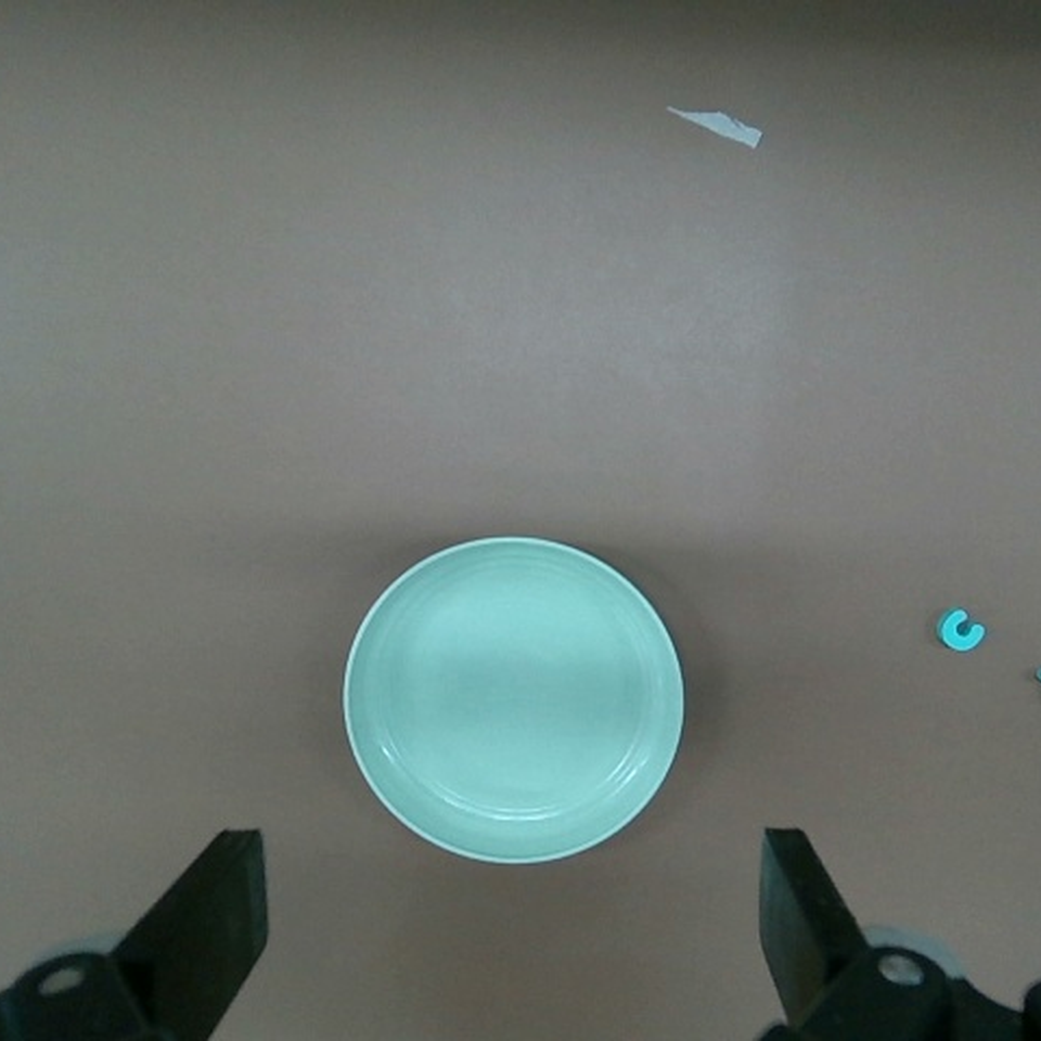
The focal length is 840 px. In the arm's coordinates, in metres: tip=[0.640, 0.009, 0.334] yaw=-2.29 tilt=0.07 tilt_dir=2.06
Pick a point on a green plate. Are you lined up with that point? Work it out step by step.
Green plate: pixel (515, 677)
Going straight down, the gripper lands at: (565, 550)
Offset right in the image: about -0.032 m
Offset up in the image: about -0.080 m
Image right, in the arm's axes = (cos(yaw), sin(yaw)) = (cos(-2.29), sin(-2.29)) = (-0.659, -0.752)
Image up, in the arm's axes = (-sin(yaw), cos(yaw)) = (0.752, -0.659)
Move = offset right * image right + offset up * image up = -0.032 * (-0.659, -0.752) + (-0.080) * (0.752, -0.659) = (-0.039, 0.077) m
Target = tip + move = (0.640, 0.009) + (-0.039, 0.077) = (0.601, 0.086) m
Length of the move = sqrt((-0.039)^2 + 0.077^2) = 0.086 m
Lined up (within 0.02 m)? 0.086 >= 0.02, so no
